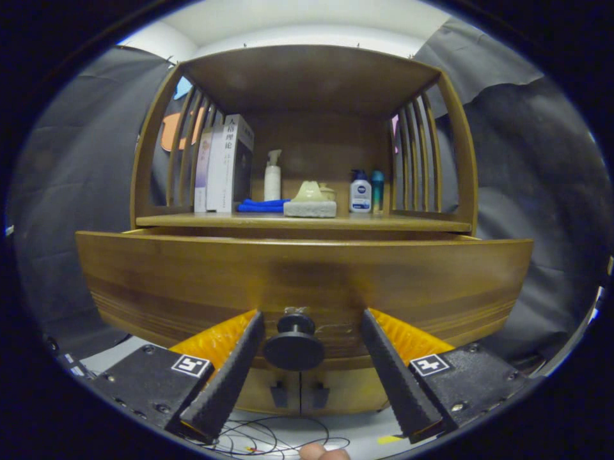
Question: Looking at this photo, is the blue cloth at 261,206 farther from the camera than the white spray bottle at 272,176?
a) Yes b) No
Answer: b

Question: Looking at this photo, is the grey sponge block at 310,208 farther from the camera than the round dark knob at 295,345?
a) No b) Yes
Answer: b

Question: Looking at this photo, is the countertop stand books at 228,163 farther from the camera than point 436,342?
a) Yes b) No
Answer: a

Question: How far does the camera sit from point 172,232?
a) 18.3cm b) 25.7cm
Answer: b

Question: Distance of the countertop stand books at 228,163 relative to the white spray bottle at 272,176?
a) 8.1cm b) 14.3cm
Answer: b

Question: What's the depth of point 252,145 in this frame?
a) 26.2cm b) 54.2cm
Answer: b

